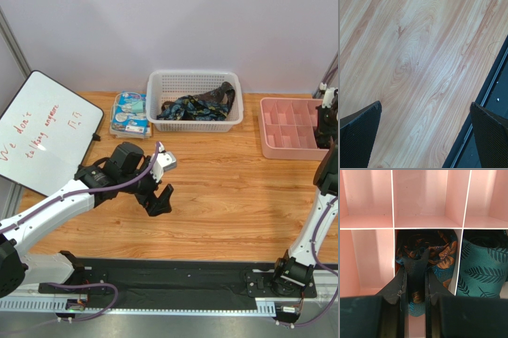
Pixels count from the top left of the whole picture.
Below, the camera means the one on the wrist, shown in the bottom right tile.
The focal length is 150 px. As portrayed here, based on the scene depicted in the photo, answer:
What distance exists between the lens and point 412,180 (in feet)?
0.559

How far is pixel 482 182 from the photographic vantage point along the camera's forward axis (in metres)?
0.180

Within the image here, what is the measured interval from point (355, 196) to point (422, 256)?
11.0 cm

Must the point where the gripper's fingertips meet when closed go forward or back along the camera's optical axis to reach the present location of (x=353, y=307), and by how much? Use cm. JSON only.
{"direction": "back", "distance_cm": 11.7}

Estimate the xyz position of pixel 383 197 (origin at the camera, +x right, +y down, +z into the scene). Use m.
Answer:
(-0.047, -0.067, 0.174)

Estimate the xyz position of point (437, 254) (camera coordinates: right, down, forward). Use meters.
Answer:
(0.012, 0.000, 0.141)

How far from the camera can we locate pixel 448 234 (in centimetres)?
15.5

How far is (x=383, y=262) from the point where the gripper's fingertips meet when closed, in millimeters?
76

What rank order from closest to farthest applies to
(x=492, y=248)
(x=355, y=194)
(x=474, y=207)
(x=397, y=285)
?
(x=397, y=285) → (x=492, y=248) → (x=355, y=194) → (x=474, y=207)

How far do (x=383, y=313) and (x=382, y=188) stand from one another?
168mm

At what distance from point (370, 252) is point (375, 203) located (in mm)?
64

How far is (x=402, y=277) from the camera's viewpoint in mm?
107

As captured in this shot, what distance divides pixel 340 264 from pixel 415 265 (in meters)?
0.088

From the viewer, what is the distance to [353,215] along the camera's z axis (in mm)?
176

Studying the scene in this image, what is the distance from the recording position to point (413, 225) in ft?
0.439

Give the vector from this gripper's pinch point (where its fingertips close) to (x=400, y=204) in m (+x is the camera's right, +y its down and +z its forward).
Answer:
(-0.021, -0.076, 0.029)

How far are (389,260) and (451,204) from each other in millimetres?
109

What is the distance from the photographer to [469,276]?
145 mm

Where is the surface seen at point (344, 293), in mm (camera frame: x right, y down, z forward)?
(-89, 44, 164)

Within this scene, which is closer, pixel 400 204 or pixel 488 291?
pixel 488 291

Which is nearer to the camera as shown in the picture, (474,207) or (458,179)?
(458,179)

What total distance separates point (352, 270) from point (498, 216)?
189mm

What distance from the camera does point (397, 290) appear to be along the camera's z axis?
8.6 cm

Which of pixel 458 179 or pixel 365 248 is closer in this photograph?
pixel 458 179

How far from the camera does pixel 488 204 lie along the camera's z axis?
0.625 ft

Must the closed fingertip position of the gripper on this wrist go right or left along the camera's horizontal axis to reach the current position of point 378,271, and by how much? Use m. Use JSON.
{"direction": "left", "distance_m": 0.059}

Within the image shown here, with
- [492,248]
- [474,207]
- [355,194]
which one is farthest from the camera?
[474,207]
